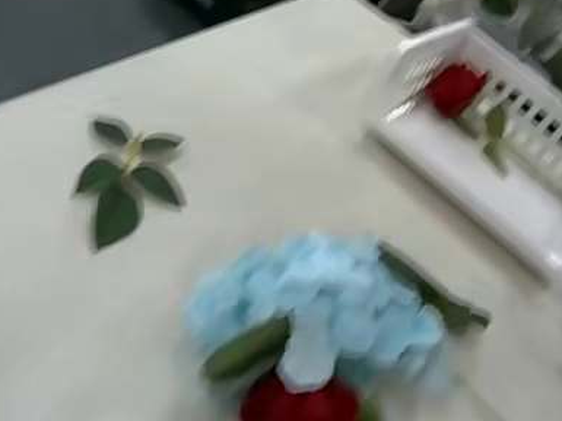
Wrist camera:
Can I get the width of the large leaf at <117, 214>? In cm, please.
3.9

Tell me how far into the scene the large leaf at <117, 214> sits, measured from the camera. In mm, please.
496

